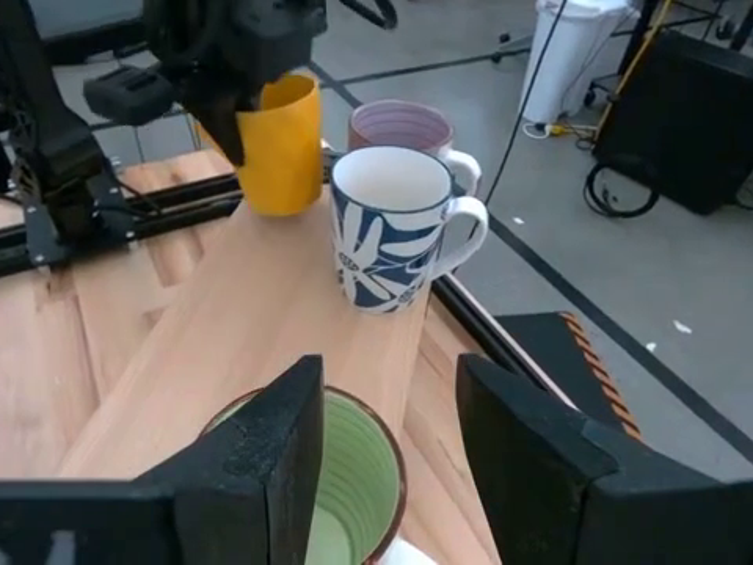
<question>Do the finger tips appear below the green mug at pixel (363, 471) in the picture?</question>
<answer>no</answer>
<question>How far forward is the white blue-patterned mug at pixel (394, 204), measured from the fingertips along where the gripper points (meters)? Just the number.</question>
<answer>0.24</answer>
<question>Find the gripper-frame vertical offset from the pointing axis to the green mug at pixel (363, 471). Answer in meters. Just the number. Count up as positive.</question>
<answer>-0.11</answer>
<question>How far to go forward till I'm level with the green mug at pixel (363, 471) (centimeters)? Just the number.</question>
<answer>9</answer>
